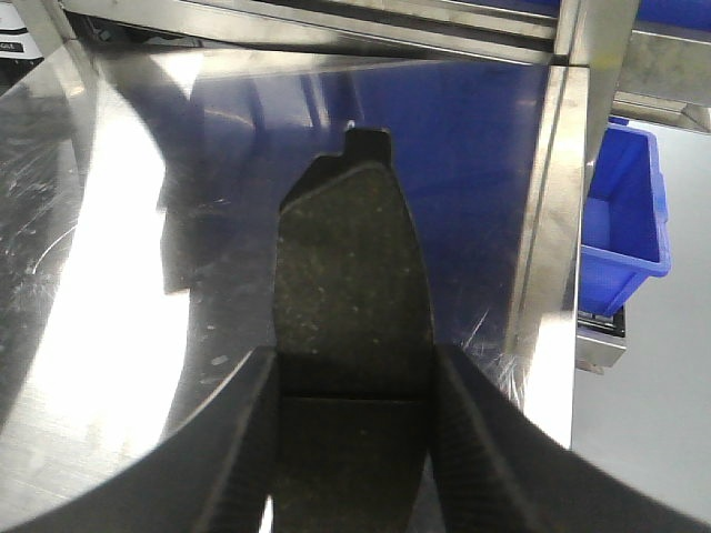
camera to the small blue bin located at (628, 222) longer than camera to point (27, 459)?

yes

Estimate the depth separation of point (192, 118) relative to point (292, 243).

around 430 millimeters

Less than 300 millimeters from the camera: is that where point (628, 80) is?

no

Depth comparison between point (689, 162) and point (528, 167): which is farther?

point (689, 162)

